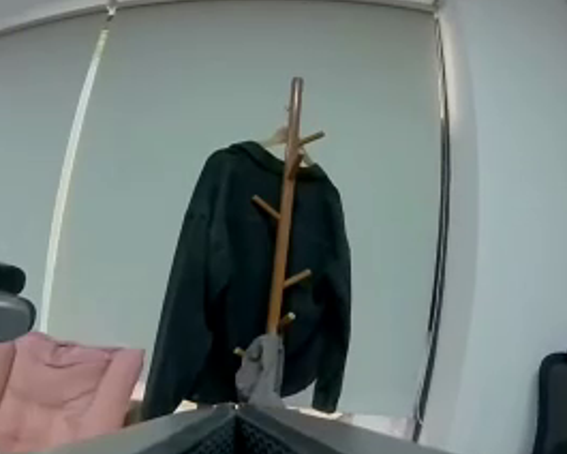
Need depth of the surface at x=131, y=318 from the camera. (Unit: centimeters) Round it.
About 134 cm.

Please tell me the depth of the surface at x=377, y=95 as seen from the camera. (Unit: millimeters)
About 1501 mm.

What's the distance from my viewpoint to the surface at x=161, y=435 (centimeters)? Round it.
About 8 cm.

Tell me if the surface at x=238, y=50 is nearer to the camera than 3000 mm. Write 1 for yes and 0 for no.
1

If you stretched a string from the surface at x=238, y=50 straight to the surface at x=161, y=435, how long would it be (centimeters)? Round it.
About 178 cm.

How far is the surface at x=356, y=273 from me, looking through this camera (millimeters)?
About 1366 mm.

